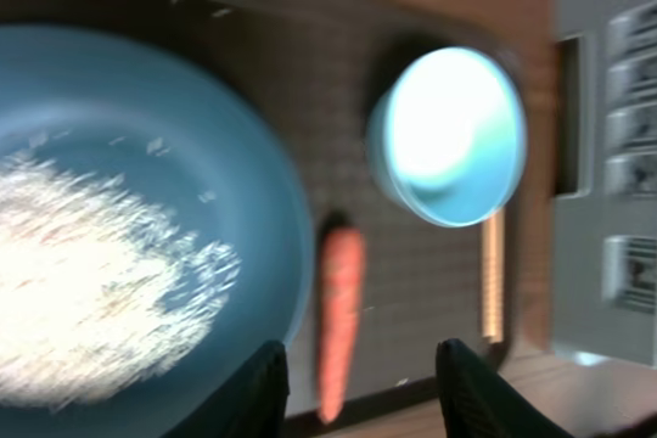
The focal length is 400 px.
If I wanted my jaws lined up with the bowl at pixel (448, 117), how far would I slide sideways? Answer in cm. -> That's 6.6cm right.
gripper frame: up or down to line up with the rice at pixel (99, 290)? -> In the tool frame, the vertical direction toward the rice at pixel (99, 290) is down.
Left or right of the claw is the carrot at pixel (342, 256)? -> Going by the photo, left.
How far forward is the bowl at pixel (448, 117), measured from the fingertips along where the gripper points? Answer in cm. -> I'd say 24.1cm.
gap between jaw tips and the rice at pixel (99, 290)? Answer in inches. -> Around 7.0in to the rice at pixel (99, 290).
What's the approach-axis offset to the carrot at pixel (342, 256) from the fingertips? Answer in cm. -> Approximately 14.9cm.
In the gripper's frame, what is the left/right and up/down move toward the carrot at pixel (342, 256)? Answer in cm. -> It's 1.3cm left and 6.2cm down in the gripper's frame.
